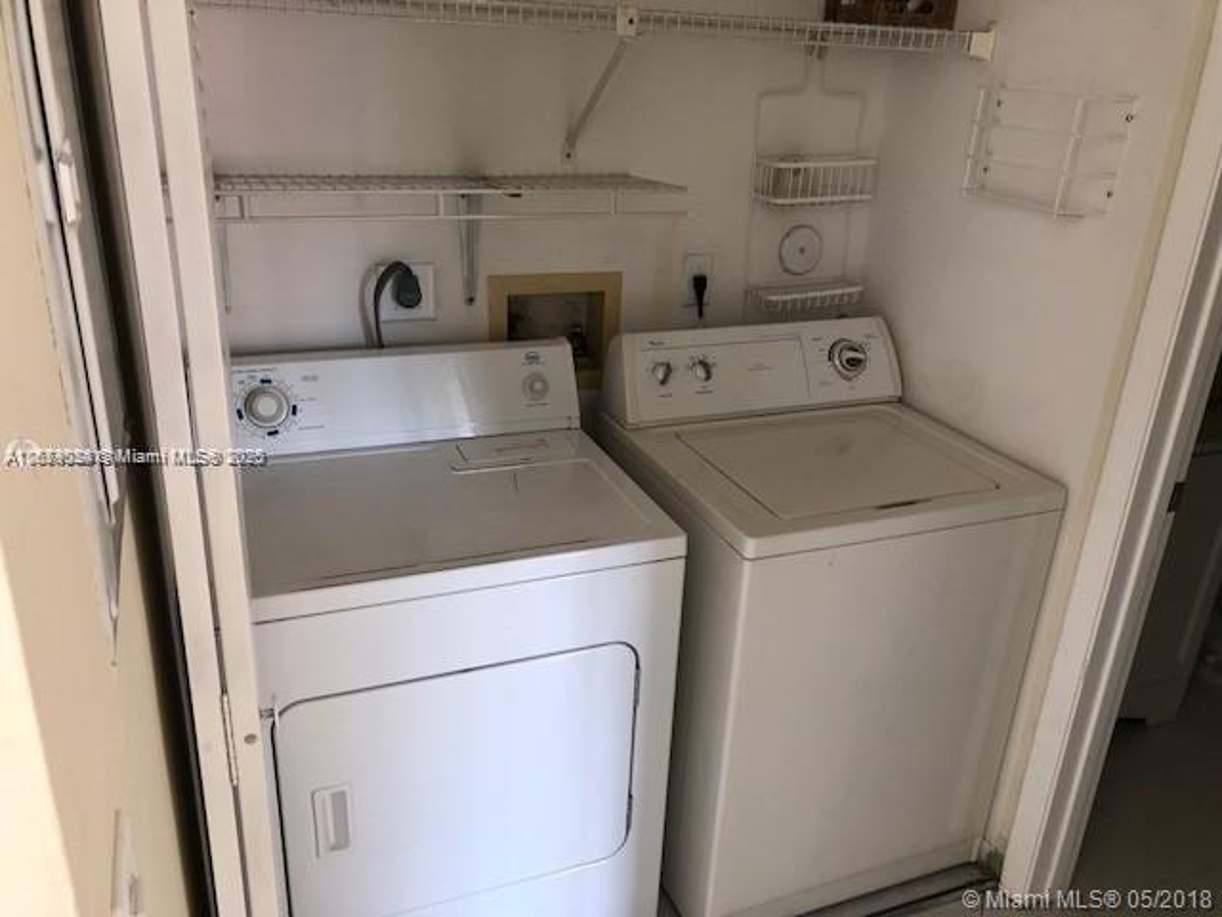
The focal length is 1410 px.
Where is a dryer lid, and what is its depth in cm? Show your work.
Location: (434, 511)
Endpoints: (247, 526), (632, 491)
Span in the image = √((632 - 247)² + (526 - 491)²) = 387 px
Actual span ≈ 71.6 cm
Depth = focal length · actual span / span in the image = 1410 · 71.6 / 387 = 260.9 cm
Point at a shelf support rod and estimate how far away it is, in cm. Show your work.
Location: (594, 98)
Endpoints: (566, 161), (625, 37)
Span in the image = √((625 - 566)² + (161 - 37)²) = 137 px
Actual span ≈ 28.2 cm
Depth = focal length · actual span / span in the image = 1410 · 28.2 / 137 = 290.2 cm
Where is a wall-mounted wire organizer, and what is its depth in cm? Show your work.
Location: (440, 197)
Endpoints: (218, 197), (680, 197)
Span in the image = 680 - 218 = 462 px
Actual span ≈ 93.7 cm
Depth = focal length · actual span / span in the image = 1410 · 93.7 / 462 = 286.0 cm
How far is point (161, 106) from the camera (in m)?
1.701
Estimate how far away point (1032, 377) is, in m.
2.852
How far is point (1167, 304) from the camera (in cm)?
253.6
